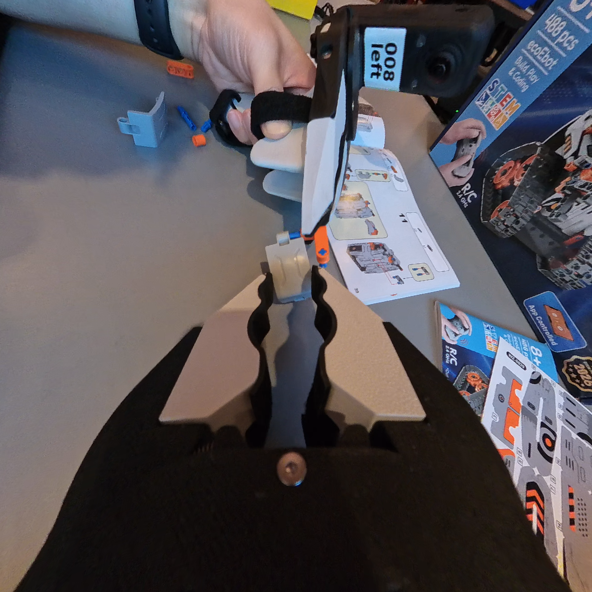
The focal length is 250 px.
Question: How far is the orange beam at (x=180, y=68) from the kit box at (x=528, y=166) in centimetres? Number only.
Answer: 34.0

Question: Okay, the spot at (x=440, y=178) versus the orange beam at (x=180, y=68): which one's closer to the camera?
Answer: orange beam at (x=180, y=68)

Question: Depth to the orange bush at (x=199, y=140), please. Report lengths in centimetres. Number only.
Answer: 20.3

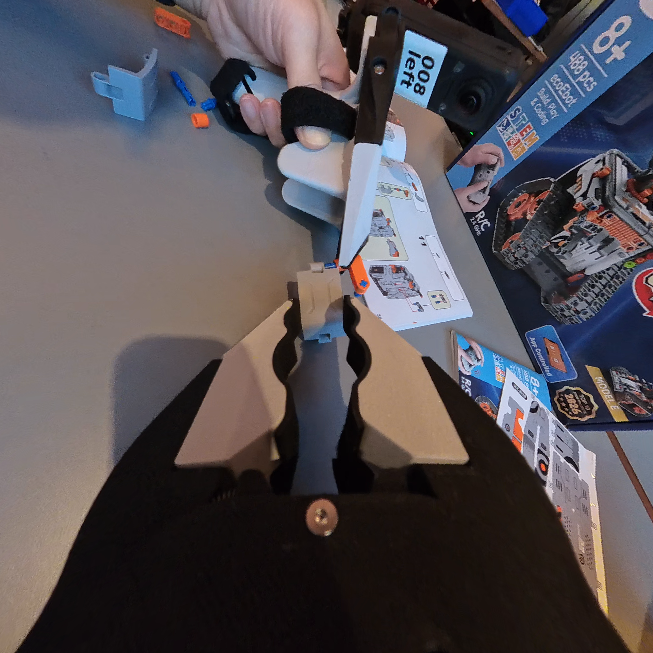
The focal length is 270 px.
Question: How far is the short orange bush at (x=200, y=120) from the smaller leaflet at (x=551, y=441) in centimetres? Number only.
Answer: 36.8

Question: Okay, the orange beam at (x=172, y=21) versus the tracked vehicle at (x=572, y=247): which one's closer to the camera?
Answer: orange beam

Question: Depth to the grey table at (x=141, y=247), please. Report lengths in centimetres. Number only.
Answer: 13.8

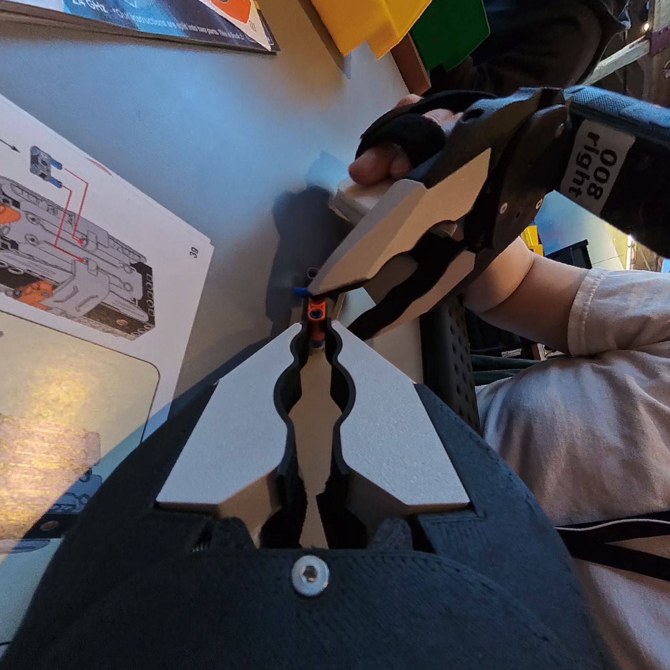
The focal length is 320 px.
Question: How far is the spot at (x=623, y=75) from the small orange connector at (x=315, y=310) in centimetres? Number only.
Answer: 795.4

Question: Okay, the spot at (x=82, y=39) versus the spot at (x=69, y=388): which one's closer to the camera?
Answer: spot at (x=69, y=388)

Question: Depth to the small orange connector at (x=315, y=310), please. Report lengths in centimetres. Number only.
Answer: 14.3

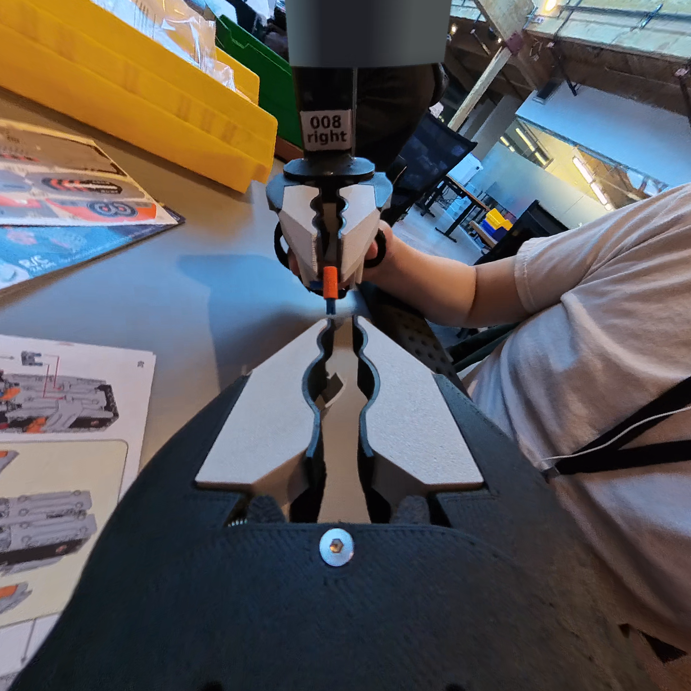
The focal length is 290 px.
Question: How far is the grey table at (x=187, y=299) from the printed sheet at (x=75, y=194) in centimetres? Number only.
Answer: 12.4

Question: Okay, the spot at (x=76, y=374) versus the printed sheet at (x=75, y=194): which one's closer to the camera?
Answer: spot at (x=76, y=374)

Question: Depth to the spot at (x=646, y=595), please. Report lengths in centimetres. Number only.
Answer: 24.9

